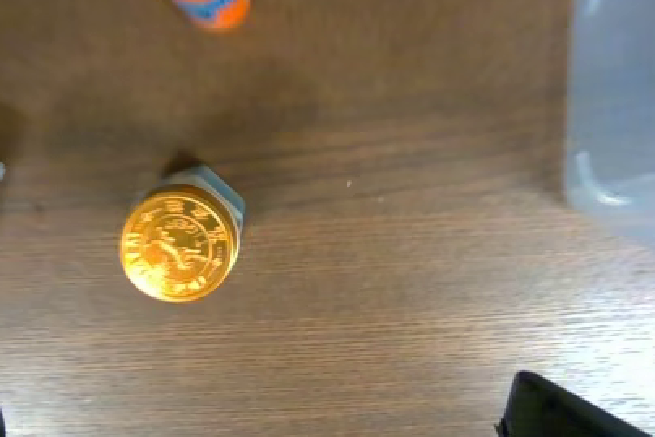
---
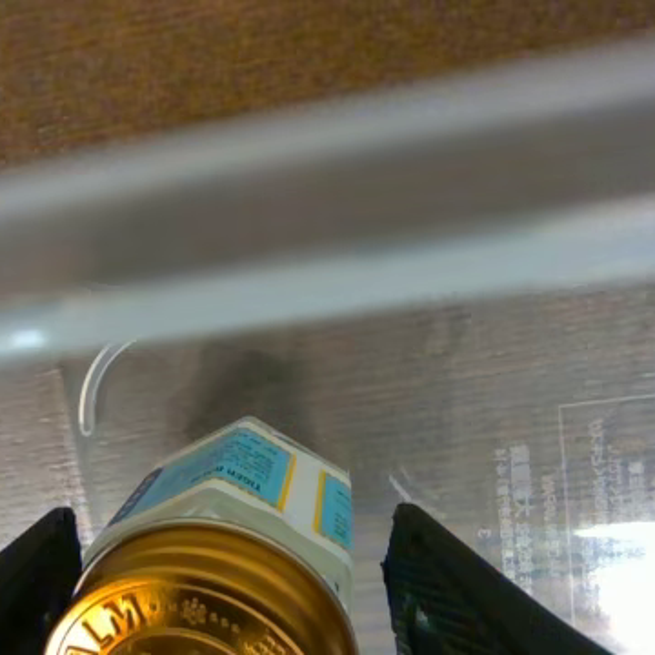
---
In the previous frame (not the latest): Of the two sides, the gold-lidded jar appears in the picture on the left.
